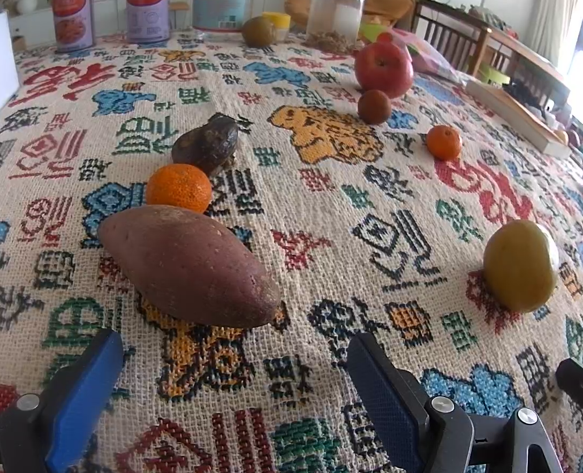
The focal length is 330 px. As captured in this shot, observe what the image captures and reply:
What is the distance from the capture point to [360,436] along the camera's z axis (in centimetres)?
10.4

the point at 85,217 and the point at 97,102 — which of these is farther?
the point at 97,102

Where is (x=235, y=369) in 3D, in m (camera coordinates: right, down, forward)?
(-0.019, 0.049, 0.114)

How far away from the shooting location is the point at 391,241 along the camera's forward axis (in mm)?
180

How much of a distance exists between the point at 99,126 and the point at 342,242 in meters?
0.195

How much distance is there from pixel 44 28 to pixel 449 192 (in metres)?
3.041

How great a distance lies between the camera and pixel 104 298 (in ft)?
0.393

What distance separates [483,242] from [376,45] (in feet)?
0.791

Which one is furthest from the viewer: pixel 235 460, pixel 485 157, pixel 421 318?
pixel 485 157

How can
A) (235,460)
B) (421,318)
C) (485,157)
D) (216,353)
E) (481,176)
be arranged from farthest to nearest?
(485,157), (481,176), (421,318), (216,353), (235,460)

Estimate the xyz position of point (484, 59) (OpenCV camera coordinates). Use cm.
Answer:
(128.9, -110.7, 162.8)

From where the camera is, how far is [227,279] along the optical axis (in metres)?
0.105

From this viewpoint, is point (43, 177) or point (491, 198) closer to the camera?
point (43, 177)

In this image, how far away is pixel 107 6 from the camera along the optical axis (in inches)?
72.59

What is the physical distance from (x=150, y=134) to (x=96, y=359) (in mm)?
175

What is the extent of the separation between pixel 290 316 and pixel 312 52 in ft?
1.453

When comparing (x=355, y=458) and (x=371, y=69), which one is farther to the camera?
(x=371, y=69)

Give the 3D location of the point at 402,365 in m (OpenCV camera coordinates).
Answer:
(0.049, 0.053, 0.127)

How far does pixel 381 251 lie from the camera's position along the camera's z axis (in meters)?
0.172

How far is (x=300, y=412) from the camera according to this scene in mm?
106

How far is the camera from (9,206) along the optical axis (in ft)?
0.456

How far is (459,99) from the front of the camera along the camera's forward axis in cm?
45.0

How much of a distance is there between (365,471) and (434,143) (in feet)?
0.832
